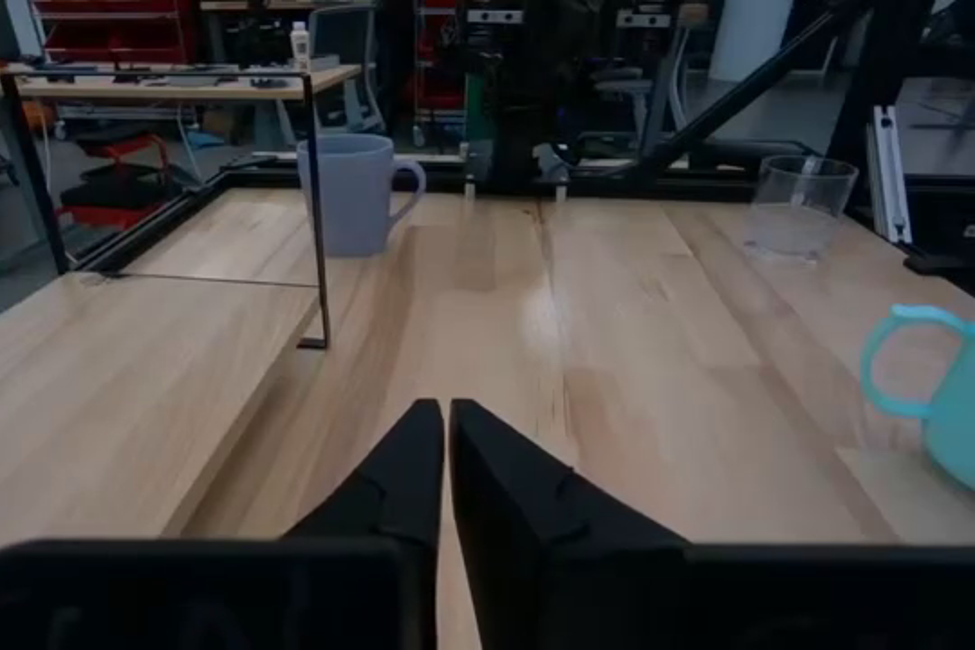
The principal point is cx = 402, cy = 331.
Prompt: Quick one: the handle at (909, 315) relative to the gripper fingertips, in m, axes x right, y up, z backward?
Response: (0.245, 0.027, -0.181)

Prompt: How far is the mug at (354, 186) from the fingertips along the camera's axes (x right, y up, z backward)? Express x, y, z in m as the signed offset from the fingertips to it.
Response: (-0.051, 0.144, -0.400)

